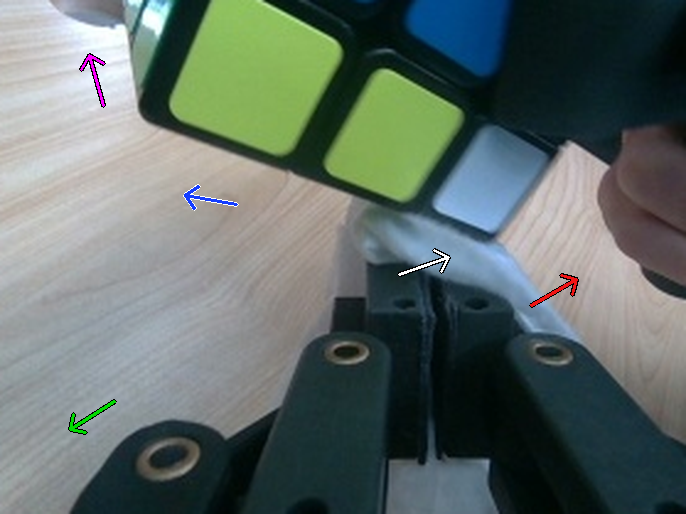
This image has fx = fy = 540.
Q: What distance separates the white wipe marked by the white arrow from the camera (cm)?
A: 10.6
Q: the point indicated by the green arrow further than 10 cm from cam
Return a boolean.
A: True
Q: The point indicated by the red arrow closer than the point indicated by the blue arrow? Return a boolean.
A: False
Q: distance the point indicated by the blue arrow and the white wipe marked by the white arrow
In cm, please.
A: 17.4
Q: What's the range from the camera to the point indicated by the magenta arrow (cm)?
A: 29.8
